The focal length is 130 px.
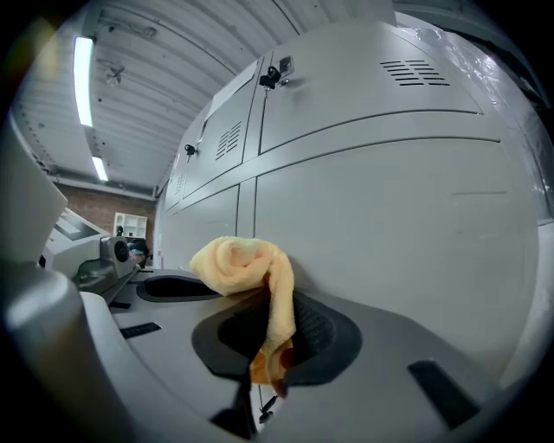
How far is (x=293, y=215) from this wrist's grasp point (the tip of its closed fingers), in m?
0.064

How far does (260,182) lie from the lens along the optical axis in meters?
0.142

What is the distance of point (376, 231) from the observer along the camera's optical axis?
77 millimetres

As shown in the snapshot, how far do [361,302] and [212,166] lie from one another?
290 millimetres

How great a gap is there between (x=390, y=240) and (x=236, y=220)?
6.08 inches

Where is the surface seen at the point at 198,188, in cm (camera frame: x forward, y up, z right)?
(24.9, 7.4, -17.1)

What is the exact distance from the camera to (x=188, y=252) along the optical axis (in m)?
0.245

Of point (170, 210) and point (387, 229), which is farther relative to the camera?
point (170, 210)

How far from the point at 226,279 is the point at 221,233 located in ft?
0.332

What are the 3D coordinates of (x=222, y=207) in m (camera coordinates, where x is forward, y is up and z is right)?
(0.179, 0.023, -0.081)

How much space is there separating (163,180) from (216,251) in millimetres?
4534

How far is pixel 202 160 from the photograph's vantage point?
263mm

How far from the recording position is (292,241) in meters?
0.112

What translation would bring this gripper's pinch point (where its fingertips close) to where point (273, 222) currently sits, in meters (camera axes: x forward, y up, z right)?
(0.019, 0.053, 0.002)

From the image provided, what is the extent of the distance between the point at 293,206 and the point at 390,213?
7.6 cm

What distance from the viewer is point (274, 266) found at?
104 millimetres

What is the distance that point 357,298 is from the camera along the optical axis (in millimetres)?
77

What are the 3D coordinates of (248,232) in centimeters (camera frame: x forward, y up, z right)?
(14.3, -1.1, -3.3)

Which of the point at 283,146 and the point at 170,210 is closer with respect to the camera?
the point at 283,146

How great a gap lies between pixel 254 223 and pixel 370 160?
123 millimetres

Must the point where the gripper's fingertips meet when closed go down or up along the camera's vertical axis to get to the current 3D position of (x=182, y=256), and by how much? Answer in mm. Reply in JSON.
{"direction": "down", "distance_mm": 28}

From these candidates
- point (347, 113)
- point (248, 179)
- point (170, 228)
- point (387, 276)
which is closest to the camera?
point (387, 276)

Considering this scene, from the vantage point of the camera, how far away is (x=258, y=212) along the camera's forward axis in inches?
5.45

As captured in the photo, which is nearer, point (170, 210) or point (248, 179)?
point (248, 179)

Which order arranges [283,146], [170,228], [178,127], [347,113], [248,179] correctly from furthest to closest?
[178,127] > [170,228] > [248,179] > [283,146] > [347,113]

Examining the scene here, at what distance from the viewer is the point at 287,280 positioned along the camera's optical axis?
0.101 m

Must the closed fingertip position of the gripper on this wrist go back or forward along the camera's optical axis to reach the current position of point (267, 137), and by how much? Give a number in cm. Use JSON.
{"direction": "forward", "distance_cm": 4.2}
